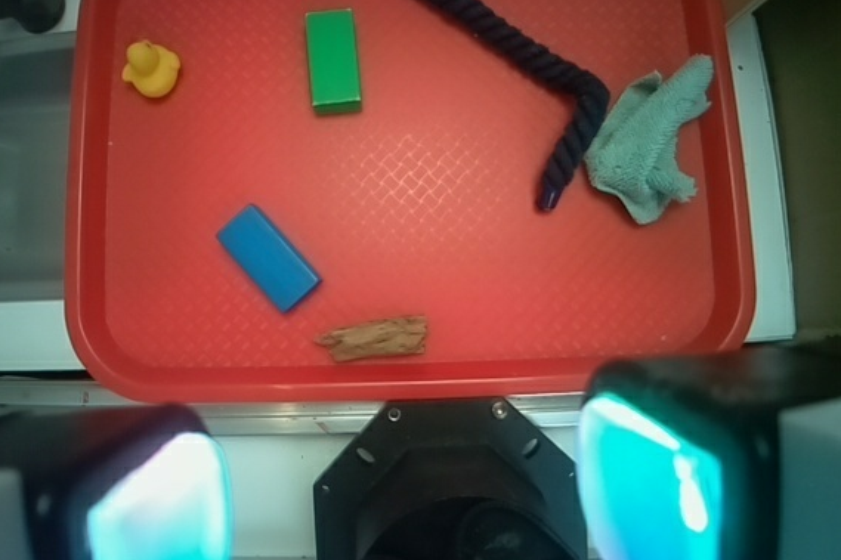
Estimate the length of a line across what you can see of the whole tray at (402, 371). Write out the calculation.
Real size ~ 41.1 cm
Edge pixels: (70, 162), (739, 149)
Size in the image = sqrt((739 - 70)**2 + (162 - 149)**2) = 669 px
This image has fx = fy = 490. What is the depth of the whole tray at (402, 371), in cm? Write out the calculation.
Depth = focal length * real size / size in the image = 490 * 41.1 / 669 = 30.1 cm
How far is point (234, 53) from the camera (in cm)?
30.5
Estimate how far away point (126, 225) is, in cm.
29.5
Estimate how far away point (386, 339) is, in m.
0.283
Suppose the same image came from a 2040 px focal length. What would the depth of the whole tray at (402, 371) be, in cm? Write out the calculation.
Depth = focal length * real size / size in the image = 2040 * 41.1 / 669 = 125.3 cm
